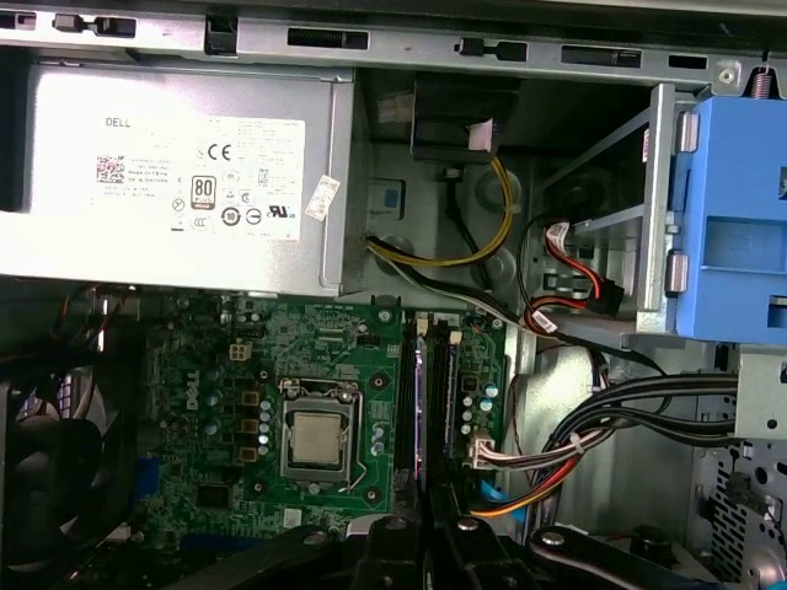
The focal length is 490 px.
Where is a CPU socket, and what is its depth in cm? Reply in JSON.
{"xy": [317, 418], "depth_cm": 31.2}
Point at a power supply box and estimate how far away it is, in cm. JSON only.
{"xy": [176, 172], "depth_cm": 17.3}
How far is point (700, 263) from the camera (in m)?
0.160
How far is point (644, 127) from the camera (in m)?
0.183
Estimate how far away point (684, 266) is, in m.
0.165
